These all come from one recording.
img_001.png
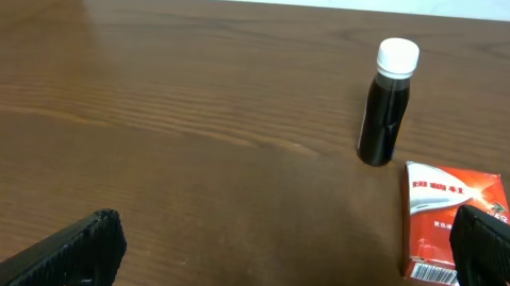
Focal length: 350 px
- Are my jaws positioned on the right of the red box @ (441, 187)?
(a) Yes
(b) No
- b
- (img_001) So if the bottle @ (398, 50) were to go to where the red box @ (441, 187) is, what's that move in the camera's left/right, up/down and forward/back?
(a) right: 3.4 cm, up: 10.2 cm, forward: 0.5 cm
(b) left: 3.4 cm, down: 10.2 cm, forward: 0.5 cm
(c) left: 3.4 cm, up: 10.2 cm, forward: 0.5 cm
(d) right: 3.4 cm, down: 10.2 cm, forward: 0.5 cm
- d
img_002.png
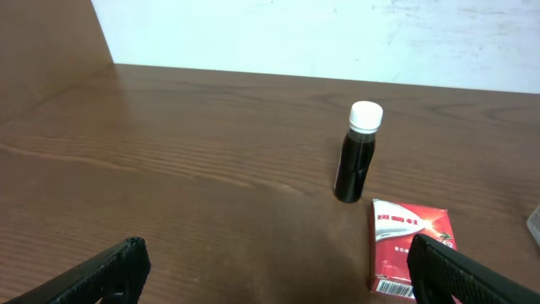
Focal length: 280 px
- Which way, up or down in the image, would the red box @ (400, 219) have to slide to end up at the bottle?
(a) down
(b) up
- b
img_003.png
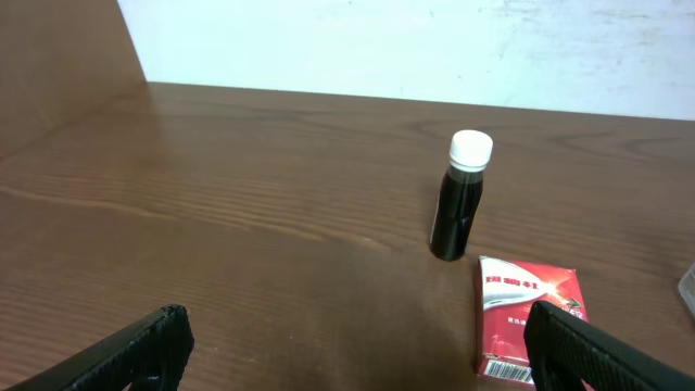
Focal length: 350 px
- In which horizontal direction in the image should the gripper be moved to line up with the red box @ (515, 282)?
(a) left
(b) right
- b
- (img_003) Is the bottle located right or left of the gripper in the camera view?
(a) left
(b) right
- b
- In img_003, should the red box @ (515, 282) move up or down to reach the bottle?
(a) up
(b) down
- a
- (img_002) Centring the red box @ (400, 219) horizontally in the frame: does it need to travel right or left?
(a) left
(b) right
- a
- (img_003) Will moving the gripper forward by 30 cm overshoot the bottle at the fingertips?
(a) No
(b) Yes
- b
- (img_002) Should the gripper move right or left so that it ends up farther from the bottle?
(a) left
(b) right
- a
